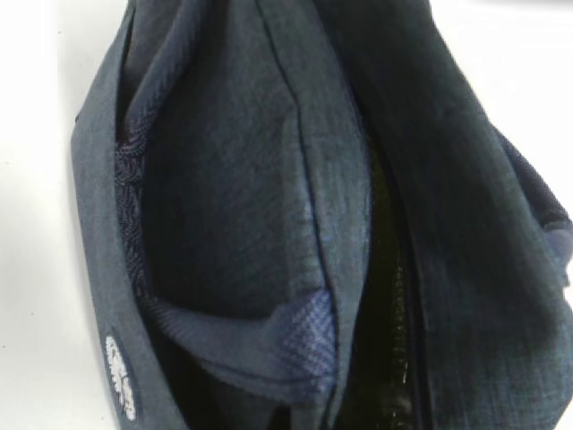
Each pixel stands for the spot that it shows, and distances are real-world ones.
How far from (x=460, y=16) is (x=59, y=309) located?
1.134 ft

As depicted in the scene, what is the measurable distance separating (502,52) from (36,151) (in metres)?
0.342

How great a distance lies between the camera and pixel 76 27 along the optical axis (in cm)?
26.5

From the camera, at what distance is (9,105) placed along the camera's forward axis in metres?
0.245

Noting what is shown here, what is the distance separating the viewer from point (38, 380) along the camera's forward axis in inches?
9.20

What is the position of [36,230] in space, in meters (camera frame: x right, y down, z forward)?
(-0.137, 0.015, 0.240)

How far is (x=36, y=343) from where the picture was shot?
0.774 ft

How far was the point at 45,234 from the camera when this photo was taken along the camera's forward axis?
241mm

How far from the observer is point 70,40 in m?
0.264

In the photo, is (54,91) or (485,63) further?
(485,63)

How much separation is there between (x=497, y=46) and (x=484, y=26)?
19 mm

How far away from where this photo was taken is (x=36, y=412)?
0.757 ft

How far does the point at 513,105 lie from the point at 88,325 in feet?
1.117

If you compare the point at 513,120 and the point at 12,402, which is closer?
the point at 12,402

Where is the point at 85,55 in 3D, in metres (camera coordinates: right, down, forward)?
(-0.122, -0.089, 0.265)

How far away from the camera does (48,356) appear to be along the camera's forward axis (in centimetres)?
23.7

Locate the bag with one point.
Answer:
(269, 225)
